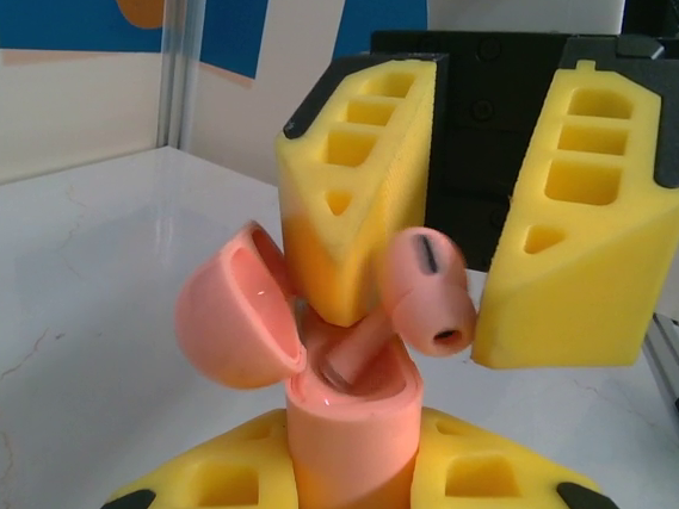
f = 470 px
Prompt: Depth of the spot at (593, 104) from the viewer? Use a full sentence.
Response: The picture puts the spot at (593, 104) at a depth of 9.0 cm.

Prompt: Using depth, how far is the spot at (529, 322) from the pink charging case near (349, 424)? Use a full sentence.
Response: The segment joining the spot at (529, 322) and the pink charging case near (349, 424) has a length of 2.8 cm.

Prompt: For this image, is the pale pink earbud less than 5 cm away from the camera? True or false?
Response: False.

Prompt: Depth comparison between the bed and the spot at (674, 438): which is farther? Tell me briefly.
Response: I can't tell, because I don't see any bed.

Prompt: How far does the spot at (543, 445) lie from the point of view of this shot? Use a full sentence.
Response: The z-distance from the camera to the spot at (543, 445) is 35.3 cm.

